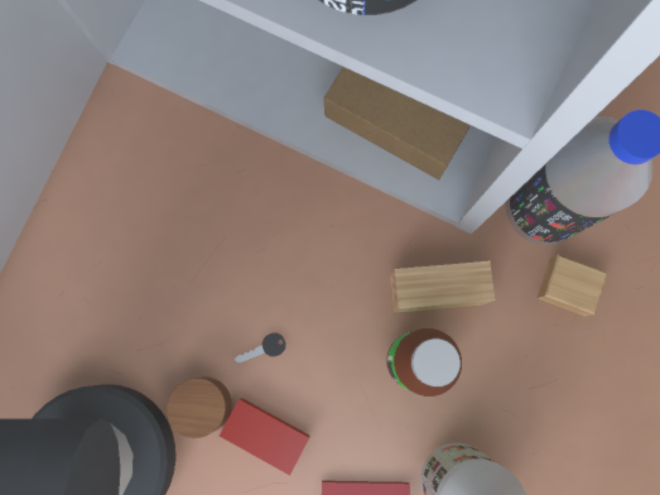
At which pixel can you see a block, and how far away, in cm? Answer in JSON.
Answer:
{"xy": [442, 287], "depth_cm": 50.7}

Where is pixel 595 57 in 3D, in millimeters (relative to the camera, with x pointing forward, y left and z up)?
(257, -108, 77)

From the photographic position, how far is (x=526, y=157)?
356mm

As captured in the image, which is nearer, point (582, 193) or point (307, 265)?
point (582, 193)

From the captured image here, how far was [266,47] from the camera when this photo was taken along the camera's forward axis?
1.894ft

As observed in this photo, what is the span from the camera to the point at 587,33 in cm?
31.2

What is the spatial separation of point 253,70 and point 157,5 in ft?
0.36

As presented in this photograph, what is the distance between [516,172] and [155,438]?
0.34 meters

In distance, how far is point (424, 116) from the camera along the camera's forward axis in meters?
0.52

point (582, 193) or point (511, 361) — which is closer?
point (582, 193)

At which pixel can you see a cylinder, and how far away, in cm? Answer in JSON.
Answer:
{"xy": [198, 407], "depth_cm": 51.0}

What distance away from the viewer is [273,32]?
36.2 centimetres

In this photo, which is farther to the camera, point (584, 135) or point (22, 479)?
point (584, 135)

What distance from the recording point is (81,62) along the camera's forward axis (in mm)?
551

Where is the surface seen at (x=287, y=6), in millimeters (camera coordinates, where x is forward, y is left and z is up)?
(350, 23, 131)

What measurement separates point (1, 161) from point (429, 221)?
0.35 m

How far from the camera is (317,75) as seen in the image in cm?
57.2

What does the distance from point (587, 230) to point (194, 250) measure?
1.125 ft

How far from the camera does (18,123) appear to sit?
50.1 cm
